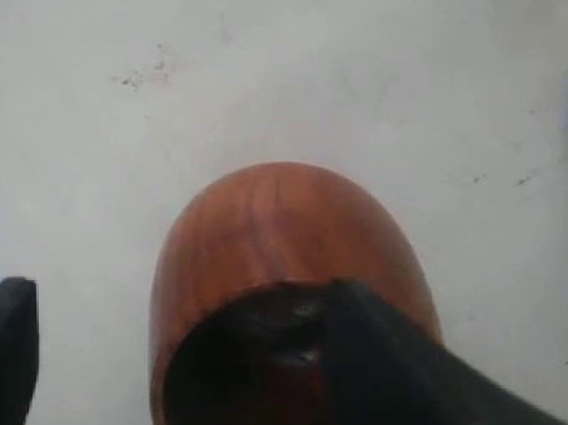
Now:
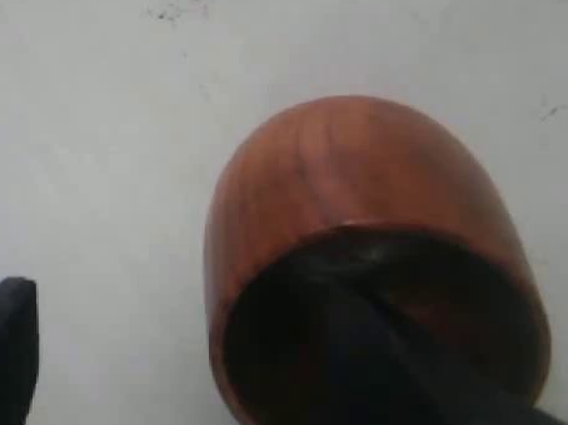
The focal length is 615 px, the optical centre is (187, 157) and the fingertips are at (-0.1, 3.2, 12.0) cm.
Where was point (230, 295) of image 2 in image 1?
[176, 337]
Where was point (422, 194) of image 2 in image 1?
[354, 256]
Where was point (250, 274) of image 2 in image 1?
[197, 318]
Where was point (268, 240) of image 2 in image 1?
[216, 288]
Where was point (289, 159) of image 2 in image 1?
[241, 216]
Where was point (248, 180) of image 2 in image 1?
[201, 231]
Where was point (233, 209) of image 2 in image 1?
[185, 256]
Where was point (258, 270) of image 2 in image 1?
[205, 315]
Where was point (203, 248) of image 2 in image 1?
[152, 292]
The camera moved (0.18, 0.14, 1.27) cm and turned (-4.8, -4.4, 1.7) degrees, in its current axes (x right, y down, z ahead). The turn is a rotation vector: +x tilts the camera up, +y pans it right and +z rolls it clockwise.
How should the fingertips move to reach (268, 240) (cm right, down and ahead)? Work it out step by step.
Match in image 1: (216, 288)
Lens distortion: small
Corrected for the turn = (216, 288) rotated by (4.8, 4.4, -1.7) degrees = (266, 234)
Disparity in y = 234 - 240 = -6 px, too small to triangulate
Depth ~ 11.7 cm
Right of the camera = (x - centre x) * depth / focal length = (268 - 187) * 11.7 / 615 = 1.5 cm
Down from the camera = (y - centre y) * depth / focal length = (240 - 157) * 11.7 / 615 = 1.6 cm
From the fingertips = (right, down, depth) - fingertips = (1.5, 1.6, 11.7) - (-0.1, 3.2, 12.0) = (1.6, -1.6, -0.3) cm
Is that point where the fingertips would close? maybe
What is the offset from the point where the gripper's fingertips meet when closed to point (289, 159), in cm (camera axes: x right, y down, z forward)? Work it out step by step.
Match in image 1: (241, 216)
Lens distortion: small
Corrected for the turn = (241, 216) rotated by (4.8, 4.4, -1.7) degrees = (290, 162)
Disparity in y = 162 - 159 = 3 px, too small to triangulate
Depth ~ 13.4 cm
Right of the camera = (x - centre x) * depth / focal length = (289 - 187) * 13.4 / 615 = 2.2 cm
Down from the camera = (y - centre y) * depth / focal length = (159 - 157) * 13.4 / 615 = 0.0 cm
From the fingertips = (right, down, depth) - fingertips = (2.2, 0.0, 13.4) - (-0.1, 3.2, 12.0) = (2.3, -3.2, 1.4) cm
Is that point where the fingertips would close? no
